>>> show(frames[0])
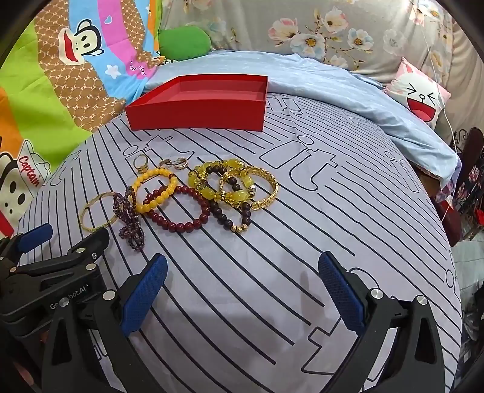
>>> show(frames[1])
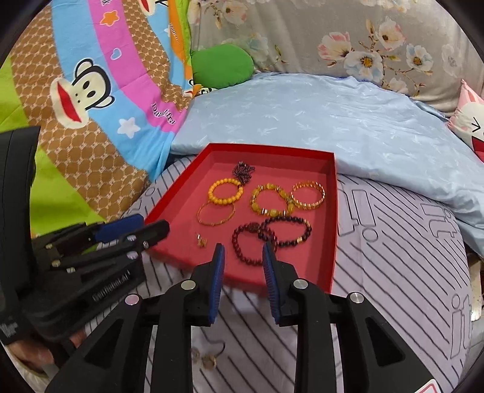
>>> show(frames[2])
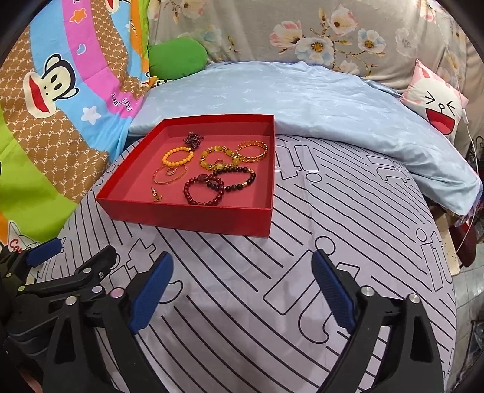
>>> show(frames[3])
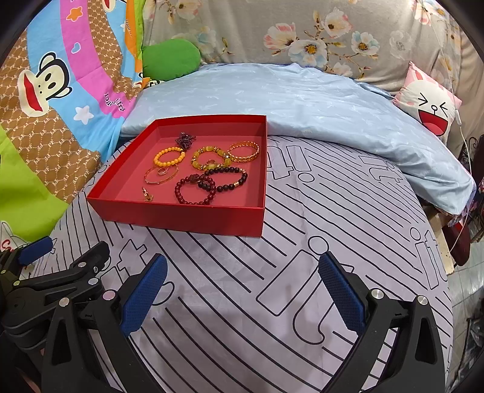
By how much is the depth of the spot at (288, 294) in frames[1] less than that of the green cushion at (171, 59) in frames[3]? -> 625 mm
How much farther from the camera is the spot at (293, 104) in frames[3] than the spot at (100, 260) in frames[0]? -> 290 mm
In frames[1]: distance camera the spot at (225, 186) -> 334 mm
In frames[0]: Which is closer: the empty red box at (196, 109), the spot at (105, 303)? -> the spot at (105, 303)
